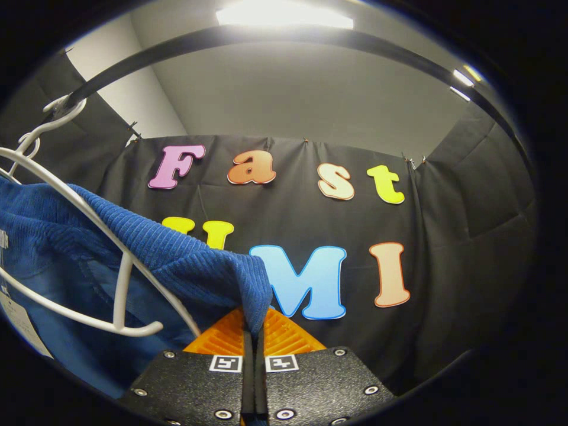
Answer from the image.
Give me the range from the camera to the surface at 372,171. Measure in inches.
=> Approximately 35.7 inches
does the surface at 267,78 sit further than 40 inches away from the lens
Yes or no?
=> Yes
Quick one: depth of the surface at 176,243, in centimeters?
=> Approximately 10.9 centimeters
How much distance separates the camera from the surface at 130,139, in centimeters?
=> Approximately 93.5 centimeters
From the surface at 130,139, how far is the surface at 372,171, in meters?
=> Approximately 1.593 meters
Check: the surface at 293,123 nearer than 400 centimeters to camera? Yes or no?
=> Yes
